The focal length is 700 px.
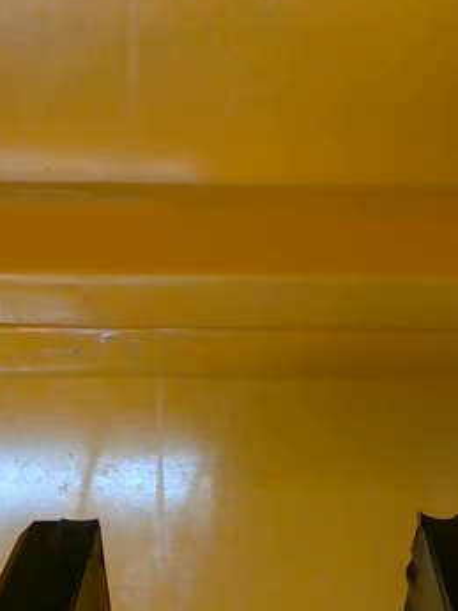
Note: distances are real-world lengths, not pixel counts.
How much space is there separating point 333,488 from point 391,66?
163mm

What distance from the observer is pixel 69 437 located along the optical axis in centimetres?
27.4

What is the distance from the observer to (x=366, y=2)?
203mm

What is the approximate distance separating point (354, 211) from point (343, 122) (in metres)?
0.03

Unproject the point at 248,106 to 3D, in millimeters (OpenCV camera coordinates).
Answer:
(6, -64, 218)

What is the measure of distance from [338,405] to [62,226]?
12.4cm

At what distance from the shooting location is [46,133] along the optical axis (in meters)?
0.22

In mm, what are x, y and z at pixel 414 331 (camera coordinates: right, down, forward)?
(48, 6, 180)

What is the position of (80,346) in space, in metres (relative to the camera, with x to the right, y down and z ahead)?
(-0.038, 0.010, 0.185)

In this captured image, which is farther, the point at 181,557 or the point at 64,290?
the point at 181,557

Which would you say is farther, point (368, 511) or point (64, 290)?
point (368, 511)

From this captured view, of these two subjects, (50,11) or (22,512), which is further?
(22,512)

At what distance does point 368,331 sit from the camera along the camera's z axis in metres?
0.18

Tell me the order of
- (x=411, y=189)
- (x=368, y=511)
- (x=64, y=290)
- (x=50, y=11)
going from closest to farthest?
(x=64, y=290), (x=50, y=11), (x=411, y=189), (x=368, y=511)

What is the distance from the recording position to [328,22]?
0.677 ft

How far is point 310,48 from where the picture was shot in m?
0.21

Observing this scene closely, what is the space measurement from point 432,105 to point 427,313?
7.8 centimetres

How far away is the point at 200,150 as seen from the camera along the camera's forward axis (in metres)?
0.23

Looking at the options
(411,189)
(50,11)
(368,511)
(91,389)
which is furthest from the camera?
(368,511)

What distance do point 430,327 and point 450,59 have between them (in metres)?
0.09

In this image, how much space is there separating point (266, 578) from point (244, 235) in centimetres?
16.8

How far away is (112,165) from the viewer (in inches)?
8.98

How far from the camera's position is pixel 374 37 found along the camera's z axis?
0.21 meters
